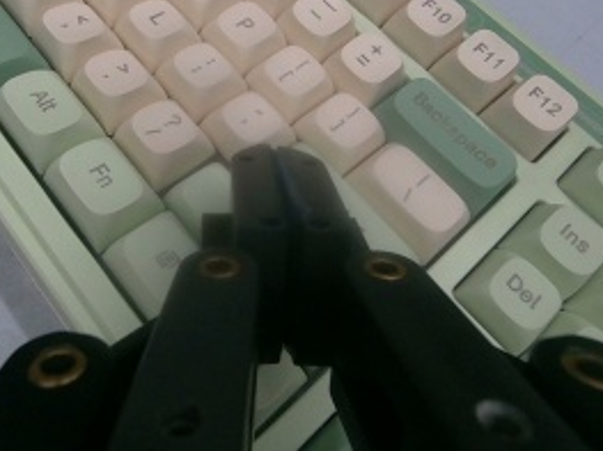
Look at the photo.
Would the keys @ (124, 28) go between two walls 3 cm apart? (Y/N) Y
How much distance lies between the keys @ (124, 28) and the Backspace key @ (443, 143), point to point? Round it. about 9 cm
